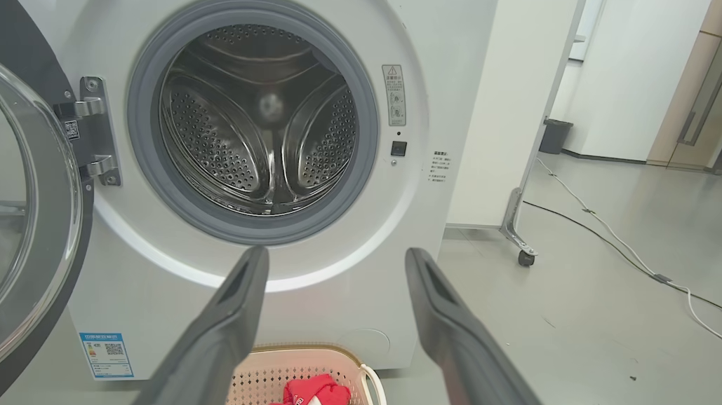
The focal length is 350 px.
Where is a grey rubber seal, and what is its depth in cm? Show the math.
Position in the image: (138, 124)
Endpoints: (160, 26), (345, 211)
Size in pixels = √((345 - 160)² + (211 - 26)²) = 262 px
Real size ≈ 34.2 cm
Depth = focal length · real size / size in pixels = 350 · 34.2 / 262 = 45.7 cm
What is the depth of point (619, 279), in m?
1.181
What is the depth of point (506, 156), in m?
1.169
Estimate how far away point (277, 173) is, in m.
0.850
